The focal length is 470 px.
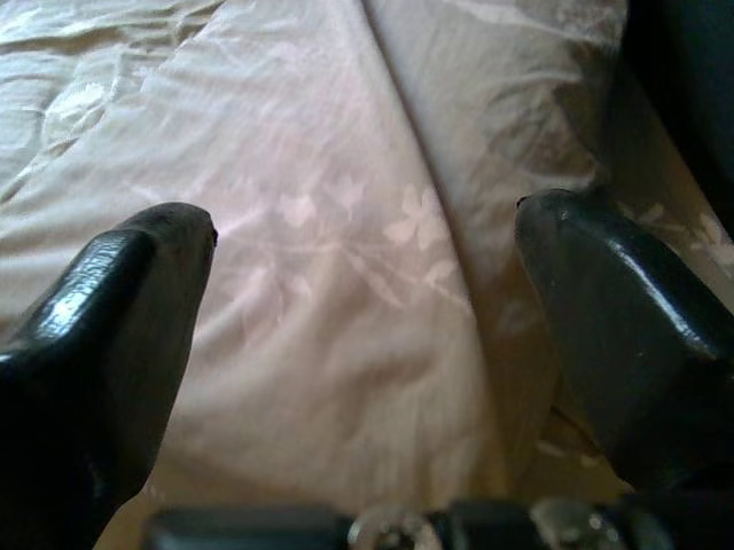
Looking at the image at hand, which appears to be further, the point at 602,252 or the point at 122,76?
the point at 122,76

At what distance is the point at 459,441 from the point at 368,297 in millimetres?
69

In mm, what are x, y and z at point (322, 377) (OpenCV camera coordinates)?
(-18, 44, 189)

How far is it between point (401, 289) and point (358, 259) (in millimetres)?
25

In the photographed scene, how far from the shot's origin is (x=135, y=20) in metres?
0.573

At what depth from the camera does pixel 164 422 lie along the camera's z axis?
0.079 metres

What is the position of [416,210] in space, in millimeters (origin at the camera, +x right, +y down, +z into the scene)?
(23, -28, 217)

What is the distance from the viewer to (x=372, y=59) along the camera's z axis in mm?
287

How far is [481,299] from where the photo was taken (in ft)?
0.660

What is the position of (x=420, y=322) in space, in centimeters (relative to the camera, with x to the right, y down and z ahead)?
(2.2, 2.2, 19.5)

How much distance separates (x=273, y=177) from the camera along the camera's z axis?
0.803 feet

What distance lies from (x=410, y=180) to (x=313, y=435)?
12.5 cm

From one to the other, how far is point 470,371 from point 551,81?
0.170m

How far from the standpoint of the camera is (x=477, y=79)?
260 mm

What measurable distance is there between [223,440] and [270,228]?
0.098m

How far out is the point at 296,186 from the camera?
0.239 meters

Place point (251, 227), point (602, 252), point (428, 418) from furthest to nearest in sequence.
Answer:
point (251, 227), point (428, 418), point (602, 252)

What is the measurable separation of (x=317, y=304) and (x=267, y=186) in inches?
3.01

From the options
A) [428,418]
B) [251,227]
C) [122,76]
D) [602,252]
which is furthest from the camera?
[122,76]

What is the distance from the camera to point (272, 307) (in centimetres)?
20.3

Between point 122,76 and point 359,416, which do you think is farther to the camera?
point 122,76

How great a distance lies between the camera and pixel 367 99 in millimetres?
265

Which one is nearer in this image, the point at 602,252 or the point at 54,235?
the point at 602,252
